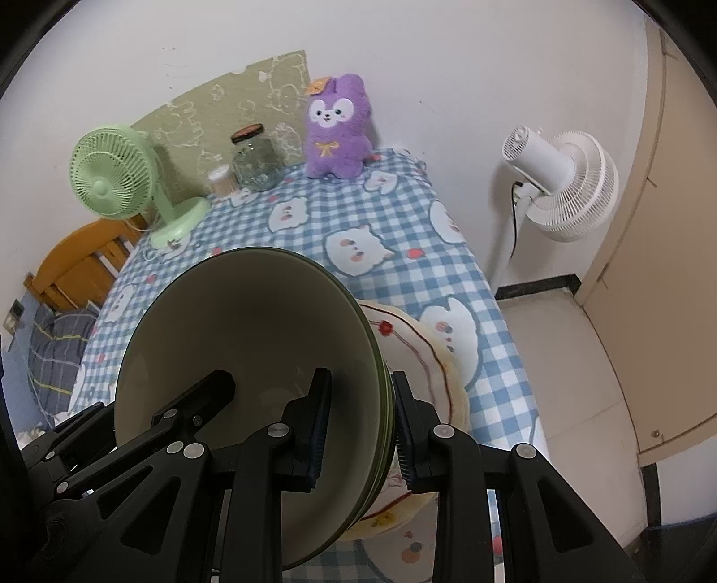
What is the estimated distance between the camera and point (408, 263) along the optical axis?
33.4 centimetres

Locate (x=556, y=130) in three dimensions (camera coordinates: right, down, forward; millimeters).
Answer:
(563, -500, 497)

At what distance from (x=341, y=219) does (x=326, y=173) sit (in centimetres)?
16.4

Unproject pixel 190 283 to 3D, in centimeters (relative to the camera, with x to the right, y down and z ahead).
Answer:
(-8.1, -1.2, 11.8)

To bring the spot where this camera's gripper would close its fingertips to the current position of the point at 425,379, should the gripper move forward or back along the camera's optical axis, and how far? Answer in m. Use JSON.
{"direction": "forward", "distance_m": 0.071}

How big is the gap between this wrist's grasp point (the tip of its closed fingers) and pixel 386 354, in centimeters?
9.4

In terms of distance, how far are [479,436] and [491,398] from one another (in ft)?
0.124

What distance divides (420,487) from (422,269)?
0.282 metres

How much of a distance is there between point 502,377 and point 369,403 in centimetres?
19.7

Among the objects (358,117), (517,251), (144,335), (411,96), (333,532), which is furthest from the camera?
(517,251)

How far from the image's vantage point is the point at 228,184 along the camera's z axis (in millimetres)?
523

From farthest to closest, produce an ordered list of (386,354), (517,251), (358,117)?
(517,251), (358,117), (386,354)

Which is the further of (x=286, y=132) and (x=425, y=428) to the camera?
(x=286, y=132)

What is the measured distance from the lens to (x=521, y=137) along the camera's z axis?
40.8 centimetres

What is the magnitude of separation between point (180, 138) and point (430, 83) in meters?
0.581

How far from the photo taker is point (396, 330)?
22.6 centimetres

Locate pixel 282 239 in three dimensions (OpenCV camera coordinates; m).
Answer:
(-0.113, -0.106, 0.405)

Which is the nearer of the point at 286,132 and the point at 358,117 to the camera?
the point at 358,117

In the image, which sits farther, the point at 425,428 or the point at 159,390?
the point at 159,390

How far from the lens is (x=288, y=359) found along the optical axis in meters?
0.140

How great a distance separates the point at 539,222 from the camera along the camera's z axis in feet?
1.663

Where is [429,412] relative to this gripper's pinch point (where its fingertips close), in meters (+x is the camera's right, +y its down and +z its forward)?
(0.024, -0.001, -0.041)

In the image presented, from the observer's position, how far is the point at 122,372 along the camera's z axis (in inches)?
3.81

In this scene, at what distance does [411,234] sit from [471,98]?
17.34 inches

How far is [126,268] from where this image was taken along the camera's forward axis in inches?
18.80

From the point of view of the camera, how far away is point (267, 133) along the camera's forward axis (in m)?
0.505

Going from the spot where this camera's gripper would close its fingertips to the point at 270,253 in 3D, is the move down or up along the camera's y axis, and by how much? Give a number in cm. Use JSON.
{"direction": "up", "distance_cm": 6.0}
